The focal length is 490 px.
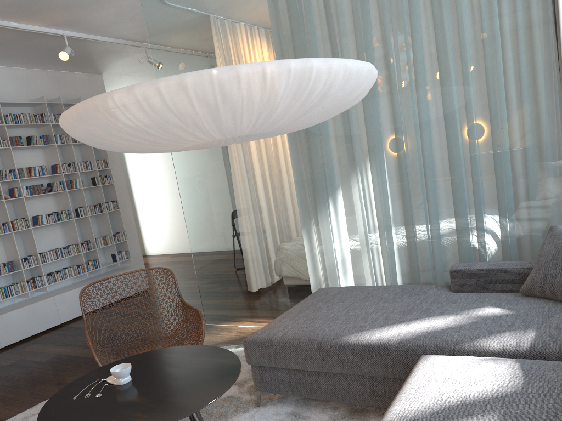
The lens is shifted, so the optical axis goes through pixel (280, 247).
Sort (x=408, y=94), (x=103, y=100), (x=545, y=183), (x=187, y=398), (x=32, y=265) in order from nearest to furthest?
(x=103, y=100), (x=187, y=398), (x=545, y=183), (x=408, y=94), (x=32, y=265)

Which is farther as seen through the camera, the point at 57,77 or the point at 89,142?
the point at 57,77

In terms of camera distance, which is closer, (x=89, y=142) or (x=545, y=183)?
(x=89, y=142)

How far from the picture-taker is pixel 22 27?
4.05 meters

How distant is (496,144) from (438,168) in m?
0.35

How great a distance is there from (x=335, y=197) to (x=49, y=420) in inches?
88.4

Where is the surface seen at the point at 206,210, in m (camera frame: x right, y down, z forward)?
(-0.62, -0.30, 4.05)

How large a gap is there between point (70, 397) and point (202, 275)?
220 centimetres

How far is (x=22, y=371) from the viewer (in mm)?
3957

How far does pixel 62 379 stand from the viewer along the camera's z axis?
363 centimetres

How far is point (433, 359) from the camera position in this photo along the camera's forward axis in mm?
1984

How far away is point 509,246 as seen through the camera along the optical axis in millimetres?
2912

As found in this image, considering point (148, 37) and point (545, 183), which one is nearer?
point (545, 183)

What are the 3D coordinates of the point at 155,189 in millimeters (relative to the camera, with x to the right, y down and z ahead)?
(-2293, -1049, 8835)

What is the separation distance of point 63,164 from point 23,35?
150 centimetres

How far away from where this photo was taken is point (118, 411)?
187 centimetres

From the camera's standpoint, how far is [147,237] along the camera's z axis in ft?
30.2

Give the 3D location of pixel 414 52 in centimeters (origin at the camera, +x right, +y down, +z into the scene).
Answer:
(80, -117, 293)

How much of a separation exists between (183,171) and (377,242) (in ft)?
5.78

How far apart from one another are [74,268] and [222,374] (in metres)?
4.05

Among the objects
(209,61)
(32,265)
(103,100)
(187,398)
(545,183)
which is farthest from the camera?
(32,265)

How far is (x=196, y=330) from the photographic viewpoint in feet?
10.7

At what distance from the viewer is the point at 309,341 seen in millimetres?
2436
